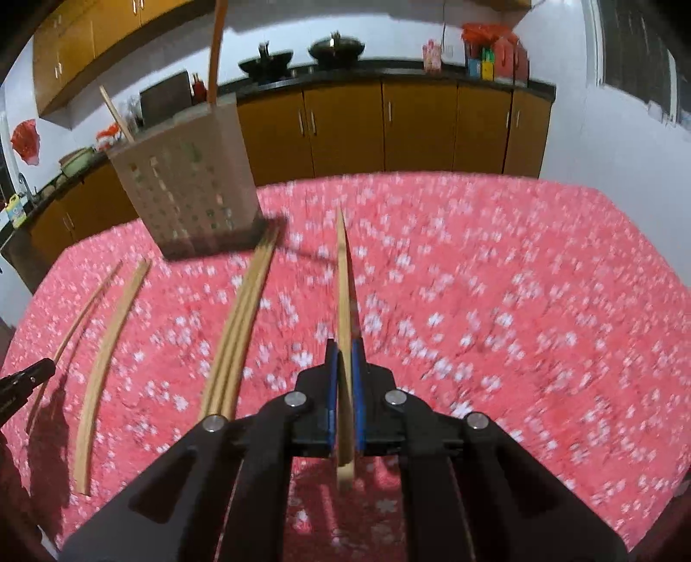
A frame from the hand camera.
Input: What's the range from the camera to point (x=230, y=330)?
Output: Roughly 182 millimetres
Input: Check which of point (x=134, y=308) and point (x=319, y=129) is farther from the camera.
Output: Point (x=319, y=129)
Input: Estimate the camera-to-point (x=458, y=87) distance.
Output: Roughly 1021 millimetres
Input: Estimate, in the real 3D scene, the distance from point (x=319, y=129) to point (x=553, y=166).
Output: Roughly 1529 millimetres
